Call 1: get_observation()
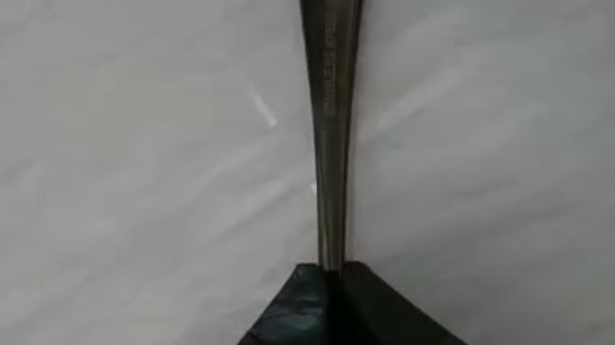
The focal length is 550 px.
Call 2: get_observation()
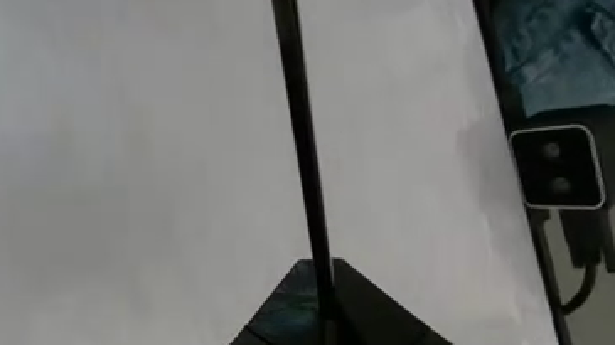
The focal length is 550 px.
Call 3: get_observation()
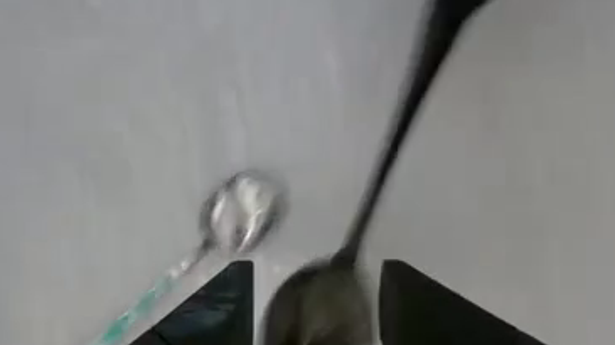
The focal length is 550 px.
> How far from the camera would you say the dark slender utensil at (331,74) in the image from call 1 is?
Approx. 108 millimetres
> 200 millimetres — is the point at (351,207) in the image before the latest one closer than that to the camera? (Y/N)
N
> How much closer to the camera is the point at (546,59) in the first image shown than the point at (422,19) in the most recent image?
194 millimetres
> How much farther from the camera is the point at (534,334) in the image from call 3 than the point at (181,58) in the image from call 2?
80 millimetres
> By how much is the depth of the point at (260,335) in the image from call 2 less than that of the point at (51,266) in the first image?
46 millimetres
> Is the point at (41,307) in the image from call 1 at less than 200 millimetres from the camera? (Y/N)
Y
